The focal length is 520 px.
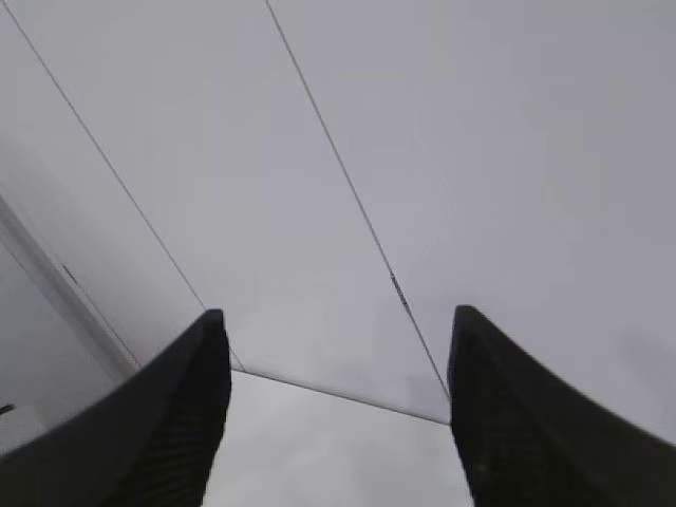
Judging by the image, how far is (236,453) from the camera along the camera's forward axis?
69.3 centimetres

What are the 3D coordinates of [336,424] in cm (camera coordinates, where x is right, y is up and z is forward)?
(-0.5, -24.2, 66.3)

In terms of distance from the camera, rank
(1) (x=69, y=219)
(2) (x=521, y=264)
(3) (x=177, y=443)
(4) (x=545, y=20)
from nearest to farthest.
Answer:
(3) (x=177, y=443), (4) (x=545, y=20), (2) (x=521, y=264), (1) (x=69, y=219)

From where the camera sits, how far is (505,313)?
0.439 m

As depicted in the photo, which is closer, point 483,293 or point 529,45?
point 529,45

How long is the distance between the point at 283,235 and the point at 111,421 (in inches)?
19.40

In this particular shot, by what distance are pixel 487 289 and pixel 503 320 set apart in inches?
1.30

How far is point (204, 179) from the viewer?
0.592 m

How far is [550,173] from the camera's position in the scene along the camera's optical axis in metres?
0.340

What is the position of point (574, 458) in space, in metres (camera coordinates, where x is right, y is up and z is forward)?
(0.029, -0.028, 0.065)

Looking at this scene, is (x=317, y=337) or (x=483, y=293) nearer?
(x=483, y=293)

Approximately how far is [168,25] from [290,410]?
0.509 metres

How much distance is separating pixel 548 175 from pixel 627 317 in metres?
0.122

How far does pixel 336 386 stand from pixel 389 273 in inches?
10.82

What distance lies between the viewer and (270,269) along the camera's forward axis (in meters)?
0.626

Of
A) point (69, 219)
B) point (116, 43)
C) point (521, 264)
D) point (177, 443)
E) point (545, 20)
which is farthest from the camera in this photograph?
point (69, 219)

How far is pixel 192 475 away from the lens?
9.4 cm

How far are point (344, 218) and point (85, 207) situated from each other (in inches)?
21.84

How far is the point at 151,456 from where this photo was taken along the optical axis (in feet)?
0.241

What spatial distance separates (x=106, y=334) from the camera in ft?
3.758

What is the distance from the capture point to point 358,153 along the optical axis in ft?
1.406

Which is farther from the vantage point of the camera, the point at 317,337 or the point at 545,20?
the point at 317,337

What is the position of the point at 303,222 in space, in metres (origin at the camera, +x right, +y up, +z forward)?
(-0.037, 0.012, 0.530)
